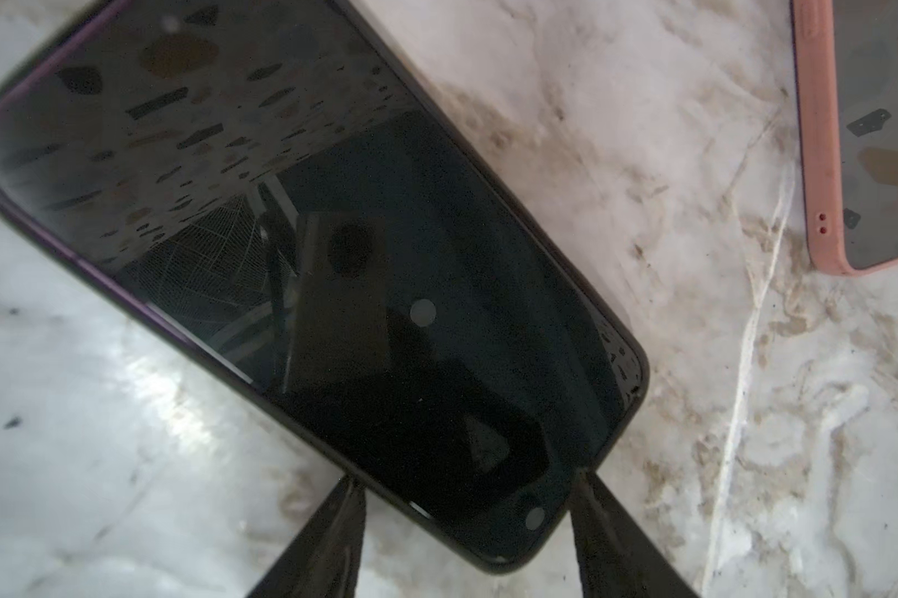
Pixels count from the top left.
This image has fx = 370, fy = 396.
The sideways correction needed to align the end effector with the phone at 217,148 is 0.051 m to the left.
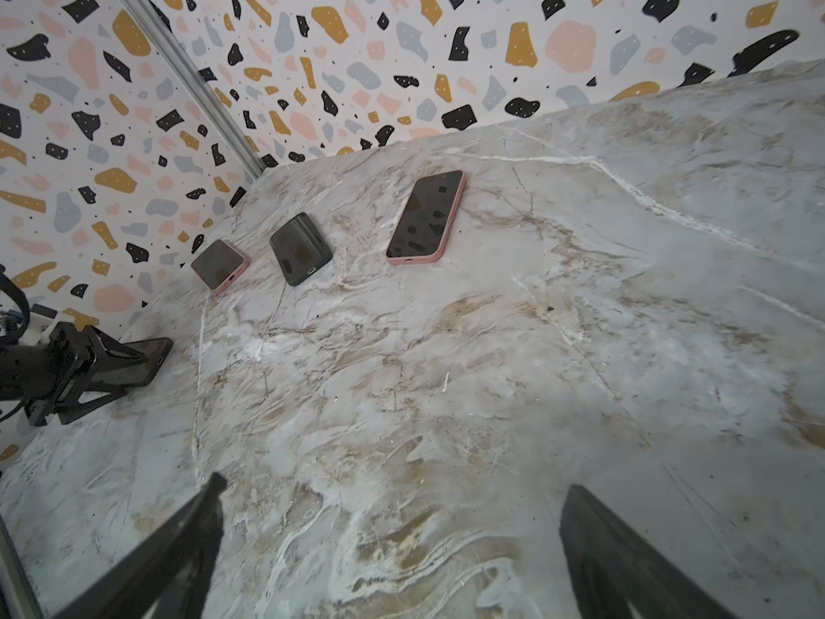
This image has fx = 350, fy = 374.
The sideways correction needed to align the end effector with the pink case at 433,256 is 0.050 m to the right.
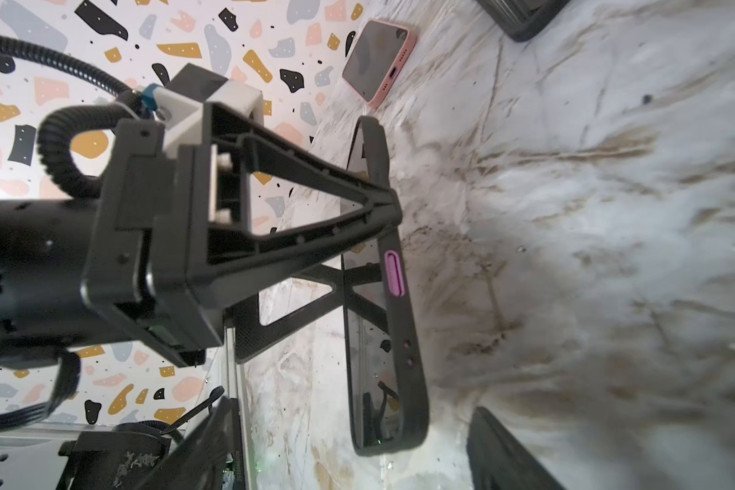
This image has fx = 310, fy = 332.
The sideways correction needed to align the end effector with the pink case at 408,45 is 0.061 m to the right.
